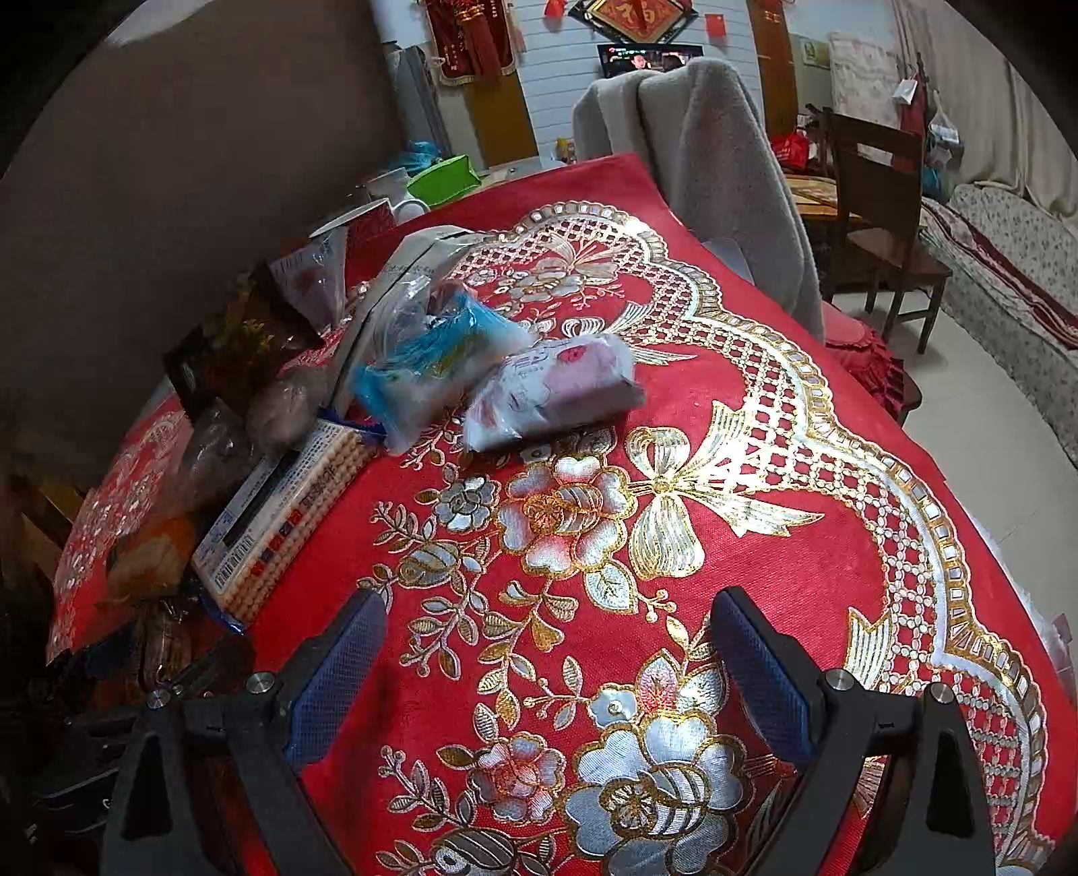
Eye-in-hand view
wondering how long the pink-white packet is Roughly 8 cm at its longest.
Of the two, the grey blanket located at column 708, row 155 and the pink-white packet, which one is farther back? The farther one is the grey blanket.
